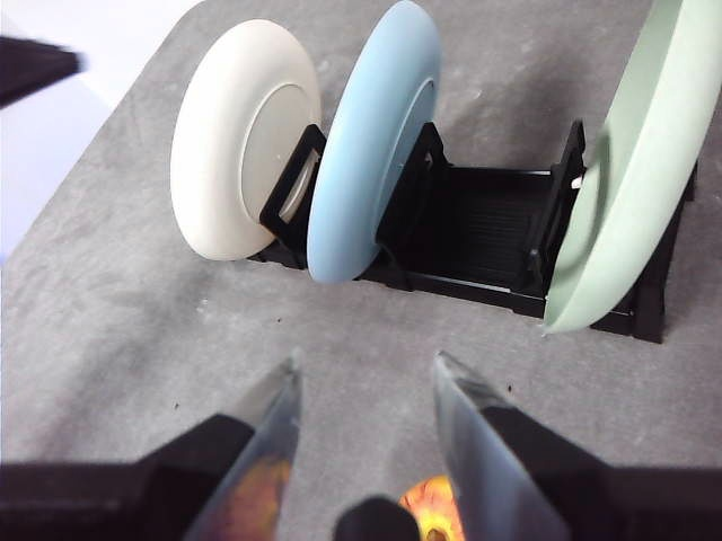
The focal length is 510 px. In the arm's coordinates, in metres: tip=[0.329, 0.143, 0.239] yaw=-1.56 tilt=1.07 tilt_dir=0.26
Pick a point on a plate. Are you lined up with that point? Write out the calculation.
Plate: pixel (252, 100)
Going straight down, the gripper lands at: (521, 527)
Gap right in the picture ≈ -0.118 m
Gap up in the picture ≈ 0.256 m
Picture right, in the arm's axes = (cos(yaw), sin(yaw)) = (cos(-1.56), sin(-1.56)) = (0.011, -1.000)
Picture up, in the arm's axes = (-sin(yaw), cos(yaw)) = (1.000, 0.011)
Move = gap right × picture right + gap up × picture up = -0.118 × (0.011, -1.000) + 0.256 × (1.000, 0.011) = (0.255, 0.121) m
Target = tip + move = (0.329, 0.143) + (0.255, 0.121) = (0.584, 0.264) m
Distance to move = √(0.255² + 0.121²) = 0.282 m
Lined up (within 0.02 m)? 0.282 ≥ 0.02, so no
